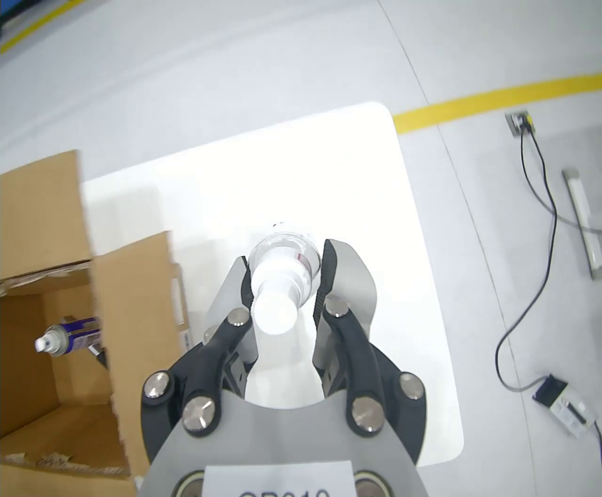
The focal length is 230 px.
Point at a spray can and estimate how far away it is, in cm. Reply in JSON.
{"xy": [66, 339], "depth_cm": 29.7}
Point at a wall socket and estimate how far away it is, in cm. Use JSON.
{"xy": [518, 123], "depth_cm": 91.8}
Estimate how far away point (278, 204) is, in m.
0.376
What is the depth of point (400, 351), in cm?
34.4
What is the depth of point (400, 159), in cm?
36.6
